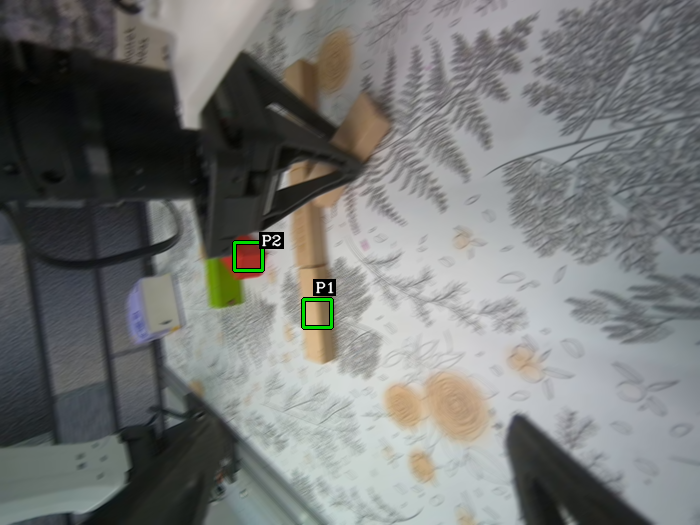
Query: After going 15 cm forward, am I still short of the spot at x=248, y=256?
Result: yes
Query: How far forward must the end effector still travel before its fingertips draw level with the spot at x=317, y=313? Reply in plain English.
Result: Along the tool axis, the spot at x=317, y=313 sits beyond the tool tip by 13.6 cm.
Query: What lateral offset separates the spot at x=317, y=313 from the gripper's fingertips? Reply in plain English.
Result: The lateral shift required before the jaws line up with the spot at x=317, y=313 is 3.6 cm to the left.
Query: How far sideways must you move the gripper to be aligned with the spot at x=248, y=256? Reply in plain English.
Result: For the fingers to line up with the spot at x=248, y=256, the hand should shift 11.7 cm to the left.
